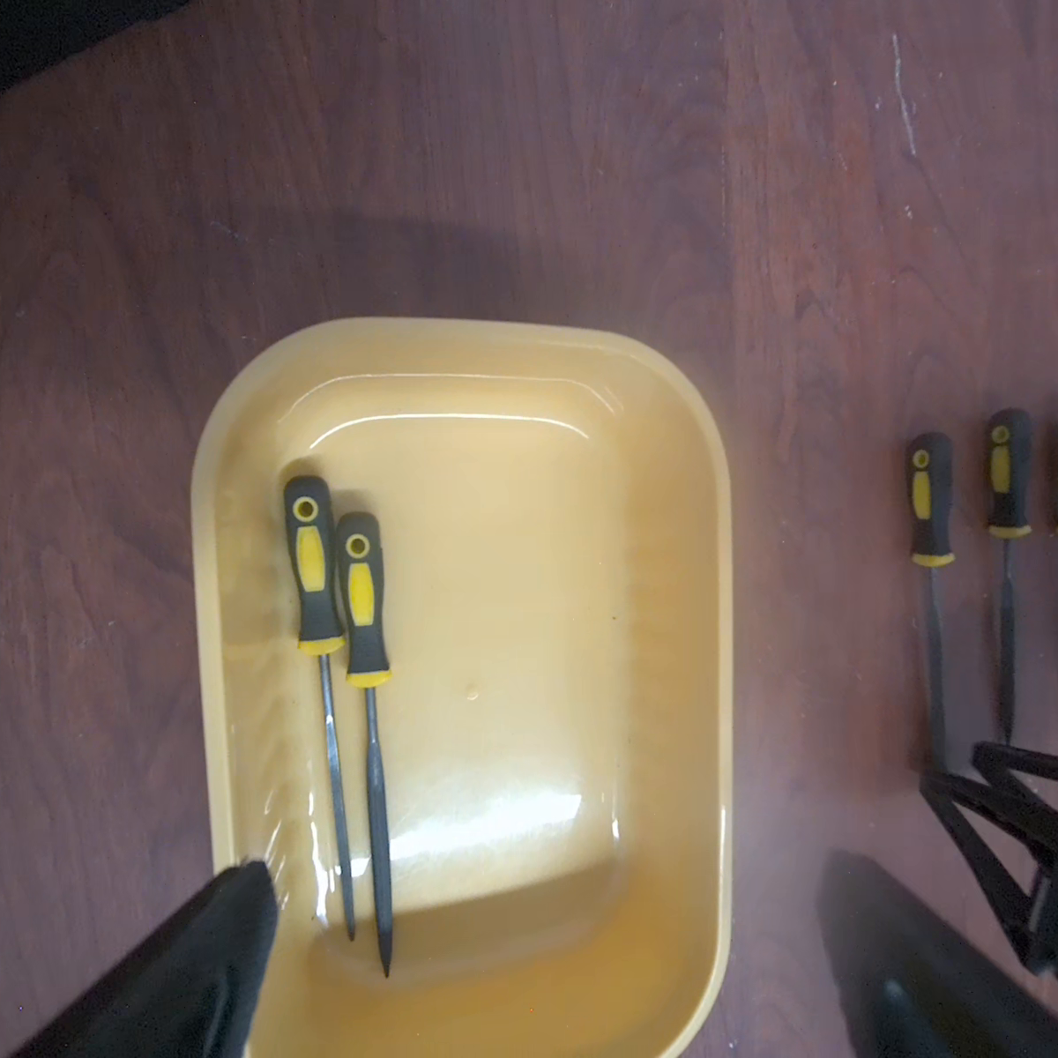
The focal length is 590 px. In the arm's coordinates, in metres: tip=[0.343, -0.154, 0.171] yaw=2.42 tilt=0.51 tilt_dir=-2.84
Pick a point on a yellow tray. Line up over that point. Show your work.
Yellow tray: at (526, 450)
Going straight down, the gripper lands at: (449, 655)
Offset right in the picture ≈ 0.033 m
Offset up in the picture ≈ 0.081 m
Picture right, in the arm's axes = (cos(yaw), sin(yaw)) = (cos(2.42), sin(2.42)) = (-0.751, 0.661)
Picture up, in the arm's axes = (-sin(yaw), cos(yaw)) = (-0.661, -0.751)
Move = offset right * picture right + offset up * picture up = 0.033 * (-0.751, 0.661) + 0.081 * (-0.661, -0.751) = (-0.078, -0.039) m
Target = tip + move = (0.343, -0.154) + (-0.078, -0.039) = (0.265, -0.193) m
Distance to move = sqrt((-0.078)^2 + (-0.039)^2) = 0.087 m
Lined up before the move (within 0.02 m)? 0.087 >= 0.02, so no
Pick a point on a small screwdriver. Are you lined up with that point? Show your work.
Small screwdriver: at (309, 523)
Going straight down, the gripper lands at: (449, 655)
Offset right in the picture ≈ -0.051 m
Offset up in the picture ≈ 0.052 m
Picture right, in the arm's axes = (cos(yaw), sin(yaw)) = (cos(2.42), sin(2.42)) = (-0.751, 0.661)
Picture up, in the arm's axes = (-sin(yaw), cos(yaw)) = (-0.661, -0.751)
Move = offset right * picture right + offset up * picture up = -0.051 * (-0.751, 0.661) + 0.052 * (-0.661, -0.751) = (0.004, -0.073) m
Target = tip + move = (0.343, -0.154) + (0.004, -0.073) = (0.347, -0.227) m
Distance to move = sqrt(0.004^2 + (-0.073)^2) = 0.073 m
Lined up (within 0.02 m)? 0.073 >= 0.02, so no
